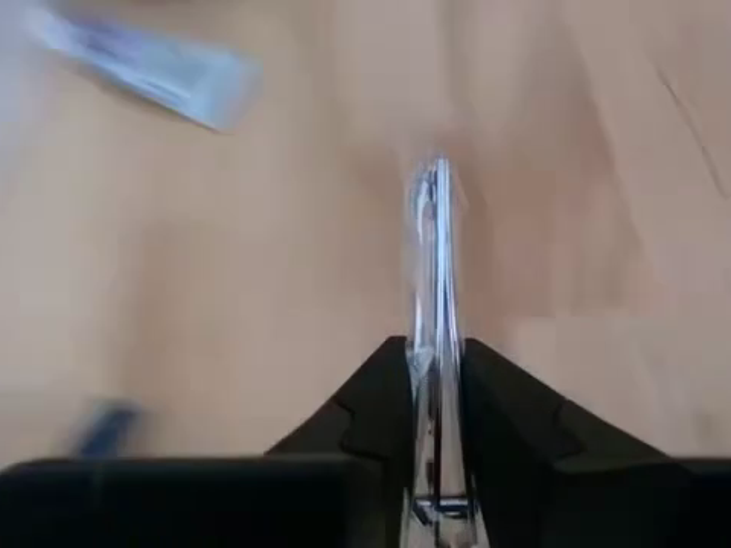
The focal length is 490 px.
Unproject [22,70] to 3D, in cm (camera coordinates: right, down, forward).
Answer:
(-17.0, -10.1, 25.2)

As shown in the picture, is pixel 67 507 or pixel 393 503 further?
pixel 393 503

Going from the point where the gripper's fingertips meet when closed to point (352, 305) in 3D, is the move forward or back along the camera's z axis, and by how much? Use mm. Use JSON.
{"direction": "forward", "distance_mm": 57}

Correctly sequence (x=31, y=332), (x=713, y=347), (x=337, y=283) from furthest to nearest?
(x=31, y=332)
(x=337, y=283)
(x=713, y=347)

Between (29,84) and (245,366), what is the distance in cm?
19.2

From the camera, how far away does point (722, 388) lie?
131mm

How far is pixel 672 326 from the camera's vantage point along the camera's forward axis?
140 mm

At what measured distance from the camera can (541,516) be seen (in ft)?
0.193

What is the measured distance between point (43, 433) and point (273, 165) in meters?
0.126

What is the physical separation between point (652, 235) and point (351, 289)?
98 millimetres

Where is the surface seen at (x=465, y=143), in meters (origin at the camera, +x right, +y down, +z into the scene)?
(0.036, -0.047, 0.178)

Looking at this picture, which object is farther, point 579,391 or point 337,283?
point 337,283

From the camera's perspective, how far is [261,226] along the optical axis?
0.186 m

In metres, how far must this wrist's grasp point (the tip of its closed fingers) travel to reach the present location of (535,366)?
0.051

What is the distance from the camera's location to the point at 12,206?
0.220 metres

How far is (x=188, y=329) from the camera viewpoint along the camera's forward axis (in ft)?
0.581

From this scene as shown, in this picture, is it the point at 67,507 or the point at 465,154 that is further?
the point at 465,154

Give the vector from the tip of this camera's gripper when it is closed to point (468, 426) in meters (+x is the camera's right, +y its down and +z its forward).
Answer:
(0.004, 0.008, -0.018)

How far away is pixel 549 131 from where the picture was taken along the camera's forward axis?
0.565 feet

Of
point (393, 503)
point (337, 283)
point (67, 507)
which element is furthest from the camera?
point (337, 283)

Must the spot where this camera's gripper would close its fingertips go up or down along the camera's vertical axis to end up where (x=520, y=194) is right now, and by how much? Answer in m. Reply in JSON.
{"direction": "up", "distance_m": 0.047}

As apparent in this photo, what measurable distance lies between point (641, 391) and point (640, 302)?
2.7 cm

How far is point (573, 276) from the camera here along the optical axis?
152 millimetres

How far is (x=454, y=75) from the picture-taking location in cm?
19.1

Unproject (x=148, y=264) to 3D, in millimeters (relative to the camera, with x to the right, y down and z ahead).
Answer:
(-82, -4, 192)

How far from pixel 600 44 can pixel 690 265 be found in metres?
0.091

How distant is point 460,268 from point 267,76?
12.1 cm
